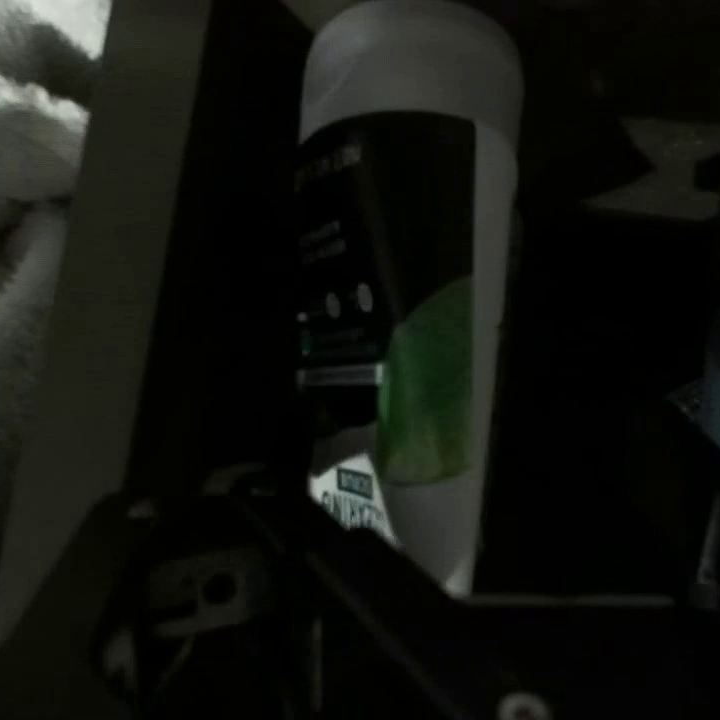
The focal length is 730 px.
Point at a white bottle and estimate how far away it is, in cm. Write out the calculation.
Position in the image: (415, 78)
Edges: (306, 287), (502, 300)
Span in the image = √((502 − 306)² + (300 − 287)²) = 196 px
Real span ≈ 3.6 cm
Distance = focal length × real span ÷ span in the image = 730 × 3.6 ÷ 196 = 13.4 cm
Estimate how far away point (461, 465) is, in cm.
12.3
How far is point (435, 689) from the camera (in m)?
0.072
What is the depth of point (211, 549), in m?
0.114
